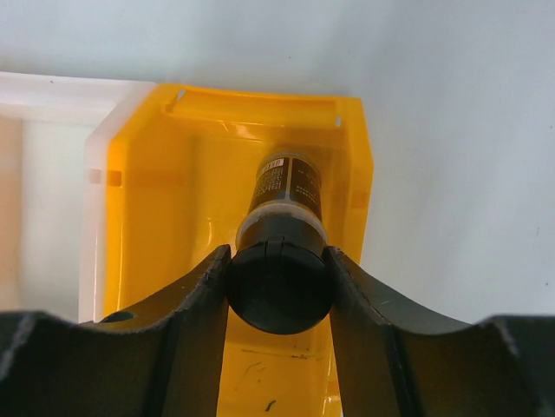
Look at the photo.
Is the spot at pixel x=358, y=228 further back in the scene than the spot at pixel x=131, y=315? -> Yes
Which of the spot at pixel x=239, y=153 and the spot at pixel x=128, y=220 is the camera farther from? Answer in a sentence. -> Of the spot at pixel x=239, y=153 and the spot at pixel x=128, y=220, the one sitting further away is the spot at pixel x=239, y=153.
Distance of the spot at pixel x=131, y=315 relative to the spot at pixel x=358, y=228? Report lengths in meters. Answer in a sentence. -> The segment joining the spot at pixel x=358, y=228 and the spot at pixel x=131, y=315 has a length of 0.108 m.
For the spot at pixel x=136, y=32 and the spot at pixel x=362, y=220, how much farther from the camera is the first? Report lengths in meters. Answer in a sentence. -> From the camera, the spot at pixel x=136, y=32 is more distant than the spot at pixel x=362, y=220 by 0.067 m.
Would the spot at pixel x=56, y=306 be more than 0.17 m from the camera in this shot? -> Yes
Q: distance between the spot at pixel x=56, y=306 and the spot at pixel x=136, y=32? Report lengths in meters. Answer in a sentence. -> Measured in 3D, the distance from the spot at pixel x=56, y=306 to the spot at pixel x=136, y=32 is 0.202 m.
